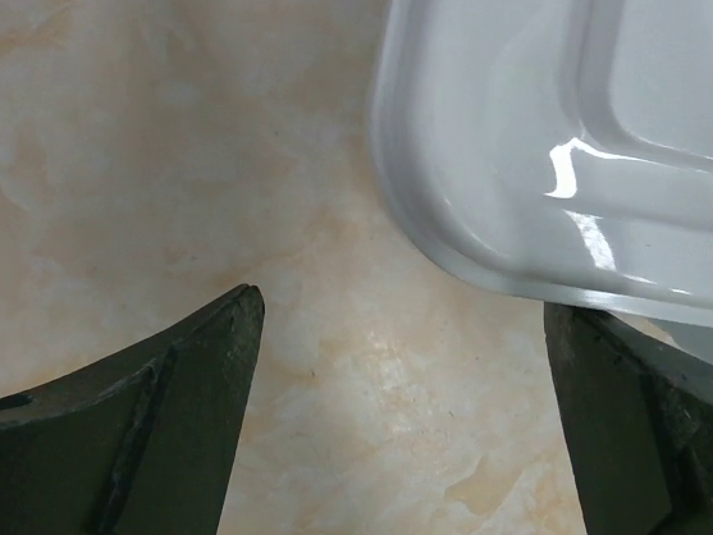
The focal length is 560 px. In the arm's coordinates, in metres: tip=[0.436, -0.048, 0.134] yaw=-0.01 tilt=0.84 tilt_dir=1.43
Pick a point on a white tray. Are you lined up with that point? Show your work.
White tray: pixel (653, 104)
Spot straight below the gripper: (367, 259)
Error right in the image ≈ 0.058 m
Error up in the image ≈ 0.050 m
Image right, in the arm's axes = (cos(yaw), sin(yaw)) = (cos(-0.01), sin(-0.01)) = (1.000, -0.010)
Image up, in the arm's axes = (-sin(yaw), cos(yaw)) = (0.010, 1.000)
Move = error right × image right + error up × image up = 0.058 × (1.000, -0.010) + 0.050 × (0.010, 1.000) = (0.059, 0.049) m
Goal = tip + move = (0.436, -0.048) + (0.059, 0.049) = (0.495, 0.001) m
Distance to move = √(0.059² + 0.049²) = 0.077 m
Lined up (within 0.02 m)? 0.077 ≥ 0.02, so no
